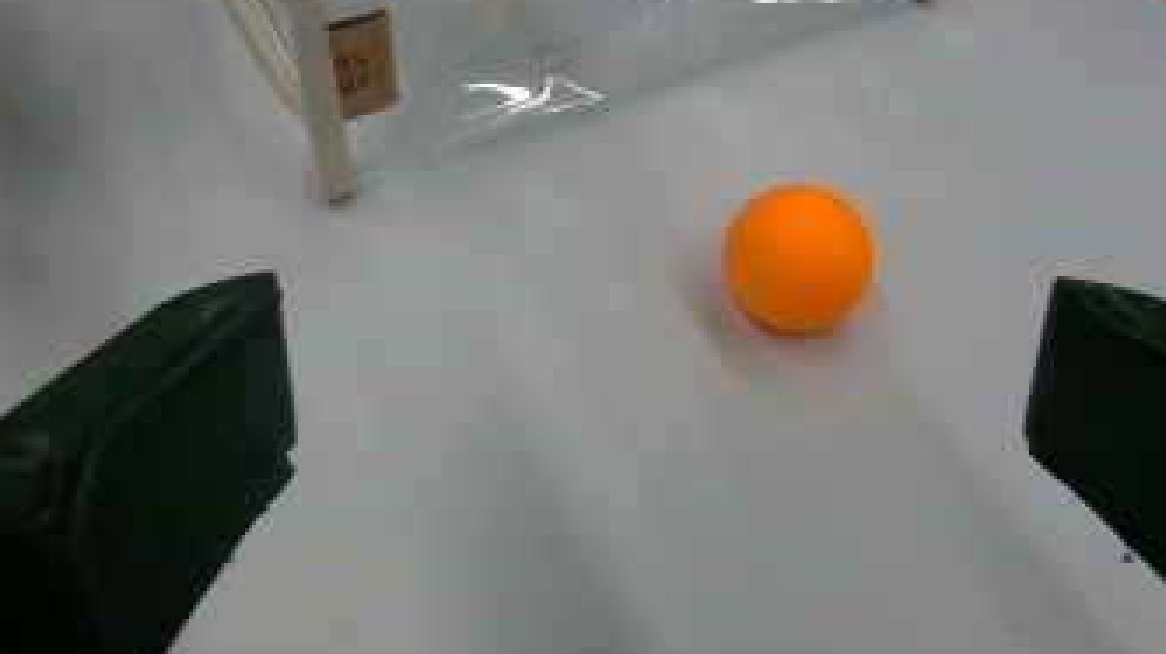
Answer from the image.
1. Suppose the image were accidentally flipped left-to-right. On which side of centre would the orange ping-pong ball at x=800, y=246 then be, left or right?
Left.
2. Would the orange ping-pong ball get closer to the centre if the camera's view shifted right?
Yes.
